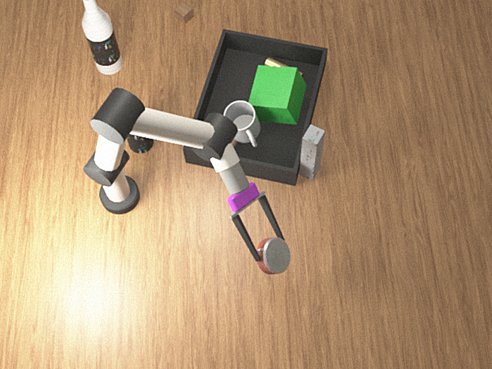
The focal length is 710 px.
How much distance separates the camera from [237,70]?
2.03 meters

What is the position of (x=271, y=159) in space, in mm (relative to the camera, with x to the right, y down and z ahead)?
(69, -67, 1897)

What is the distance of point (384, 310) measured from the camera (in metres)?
1.71

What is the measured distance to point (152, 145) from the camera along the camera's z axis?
1920 mm

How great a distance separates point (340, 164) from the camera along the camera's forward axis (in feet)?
6.20

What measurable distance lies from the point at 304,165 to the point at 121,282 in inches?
21.46

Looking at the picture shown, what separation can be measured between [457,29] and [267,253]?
0.95m

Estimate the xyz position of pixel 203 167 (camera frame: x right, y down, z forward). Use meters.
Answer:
(-0.113, -0.044, 1.895)

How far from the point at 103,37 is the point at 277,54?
1.601 feet

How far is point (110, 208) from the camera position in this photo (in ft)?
5.95

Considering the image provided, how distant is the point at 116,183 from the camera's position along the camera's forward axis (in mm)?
1733

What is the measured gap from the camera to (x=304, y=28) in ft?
6.88

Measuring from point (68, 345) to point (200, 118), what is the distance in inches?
26.49

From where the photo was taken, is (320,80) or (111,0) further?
(111,0)

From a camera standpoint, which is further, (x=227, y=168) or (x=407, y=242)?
(x=407, y=242)

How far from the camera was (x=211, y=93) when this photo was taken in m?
1.98

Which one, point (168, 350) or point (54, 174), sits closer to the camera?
point (168, 350)
